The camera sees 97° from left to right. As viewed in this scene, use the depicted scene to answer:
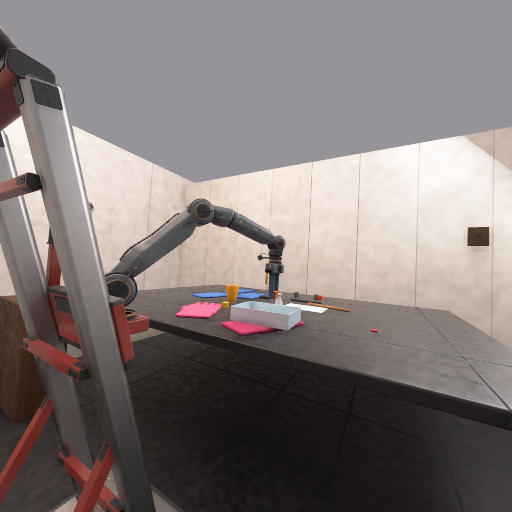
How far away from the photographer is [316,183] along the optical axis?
110.59 inches

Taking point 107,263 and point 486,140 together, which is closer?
point 486,140

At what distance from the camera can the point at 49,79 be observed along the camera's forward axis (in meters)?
0.464

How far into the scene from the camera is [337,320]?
1.431m

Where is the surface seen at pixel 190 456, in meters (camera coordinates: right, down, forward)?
(-0.394, 1.207, 1.366)

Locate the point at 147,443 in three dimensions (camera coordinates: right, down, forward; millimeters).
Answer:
(-691, 1193, 1444)

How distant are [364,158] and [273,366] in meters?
2.598

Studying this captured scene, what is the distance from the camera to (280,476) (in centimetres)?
126.7

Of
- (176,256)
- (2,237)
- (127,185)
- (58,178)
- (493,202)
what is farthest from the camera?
(176,256)

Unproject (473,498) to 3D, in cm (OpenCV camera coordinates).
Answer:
(115.2, 128.4, 120.2)

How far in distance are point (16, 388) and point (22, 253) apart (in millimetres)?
1547

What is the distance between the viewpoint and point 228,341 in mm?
966

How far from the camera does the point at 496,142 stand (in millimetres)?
2028

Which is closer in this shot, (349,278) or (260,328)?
(260,328)

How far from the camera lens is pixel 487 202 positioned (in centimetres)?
203.3

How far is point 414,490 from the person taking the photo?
4.030 ft

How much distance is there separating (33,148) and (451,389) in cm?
118.1

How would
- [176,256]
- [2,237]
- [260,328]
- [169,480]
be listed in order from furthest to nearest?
[176,256]
[169,480]
[260,328]
[2,237]

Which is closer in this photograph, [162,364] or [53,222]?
[53,222]

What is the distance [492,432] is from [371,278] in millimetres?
1426

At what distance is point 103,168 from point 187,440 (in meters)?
2.997

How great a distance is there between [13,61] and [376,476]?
2168 millimetres

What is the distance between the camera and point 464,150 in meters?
2.133
